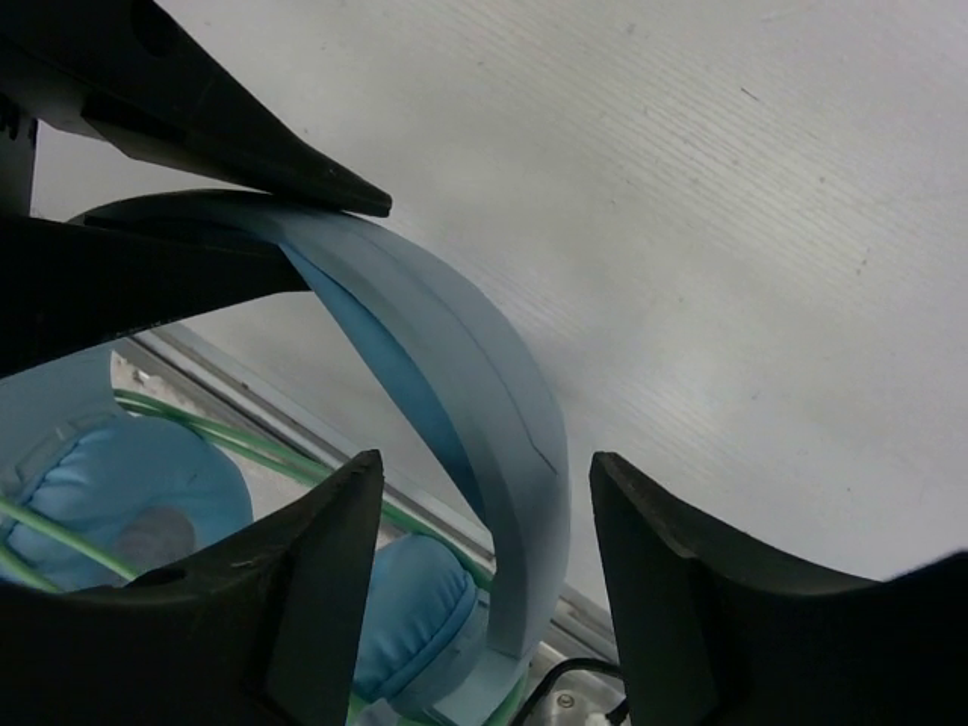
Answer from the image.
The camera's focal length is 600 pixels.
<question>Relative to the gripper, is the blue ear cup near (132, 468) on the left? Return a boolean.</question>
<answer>true</answer>
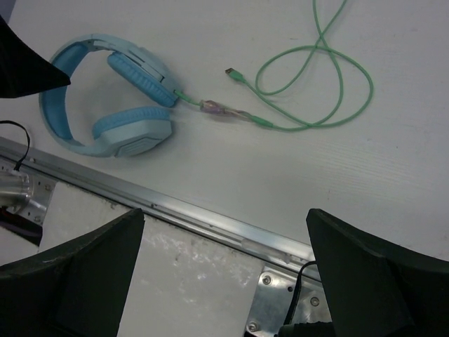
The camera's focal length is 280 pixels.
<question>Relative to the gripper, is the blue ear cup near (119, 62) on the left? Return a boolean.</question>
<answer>true</answer>
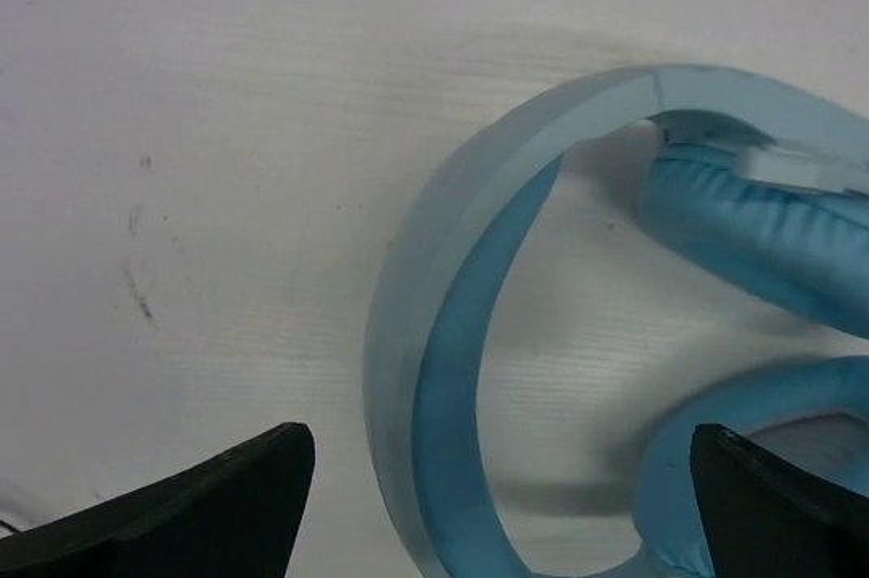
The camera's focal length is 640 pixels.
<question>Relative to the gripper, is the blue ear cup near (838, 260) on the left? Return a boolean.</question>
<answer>false</answer>
